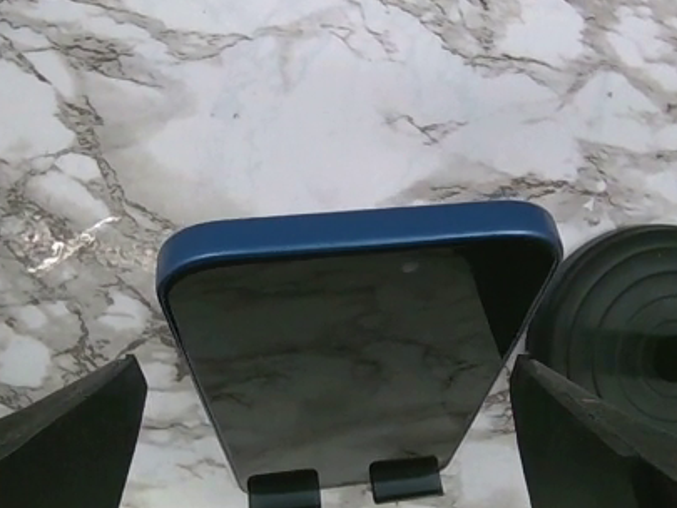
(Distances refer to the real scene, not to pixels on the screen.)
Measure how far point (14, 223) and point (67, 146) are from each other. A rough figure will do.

4 cm

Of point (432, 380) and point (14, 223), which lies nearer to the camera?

point (432, 380)

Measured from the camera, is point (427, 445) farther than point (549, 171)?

no

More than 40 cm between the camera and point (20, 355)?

no

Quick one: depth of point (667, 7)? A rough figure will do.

29 cm

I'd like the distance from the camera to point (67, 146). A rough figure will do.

27 cm

